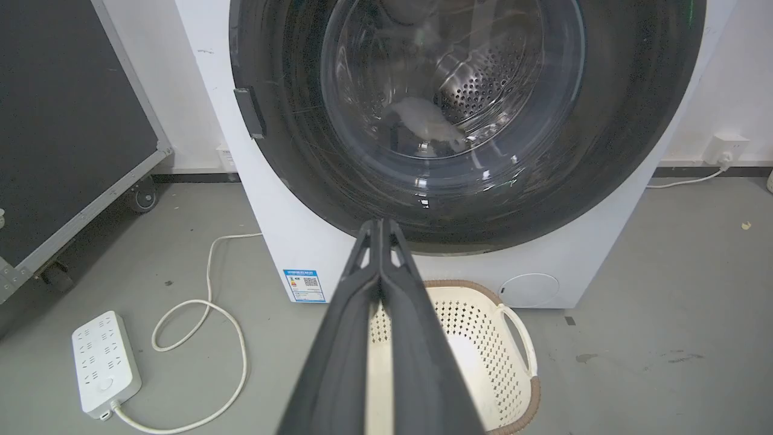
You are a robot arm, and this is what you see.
The white power strip located at (105, 367) width? Tell me briefly. About 11.4 cm, judging by the image.
